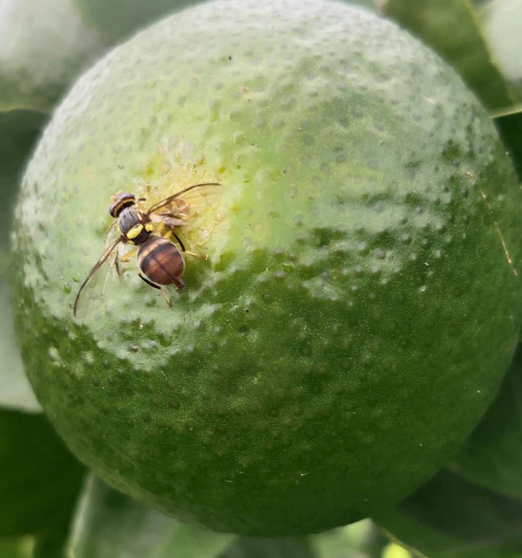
depth reading for the fruit fly (inches): 2.7
longest side of the fruit fly (inches): 0.5
